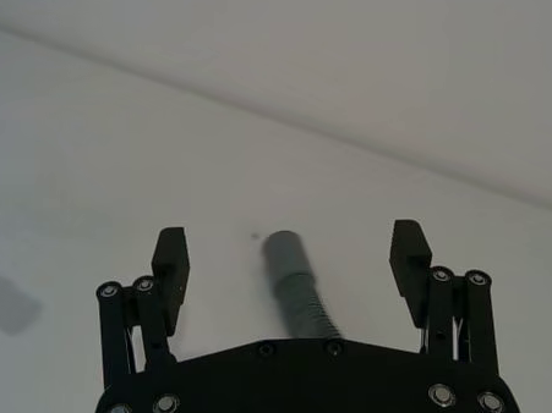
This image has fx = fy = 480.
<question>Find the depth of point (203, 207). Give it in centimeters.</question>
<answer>The camera is 36.5 cm from point (203, 207).</answer>
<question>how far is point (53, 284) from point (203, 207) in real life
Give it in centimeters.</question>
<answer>Somewhere around 11.6 cm.</answer>
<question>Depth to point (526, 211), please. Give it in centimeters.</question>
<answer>39.5 cm.</answer>
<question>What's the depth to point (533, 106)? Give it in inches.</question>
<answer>I'd say 14.6 in.</answer>
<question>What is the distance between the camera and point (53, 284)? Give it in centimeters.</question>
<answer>It's about 30.0 cm away.</answer>
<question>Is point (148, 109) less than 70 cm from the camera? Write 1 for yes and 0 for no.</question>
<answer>1</answer>
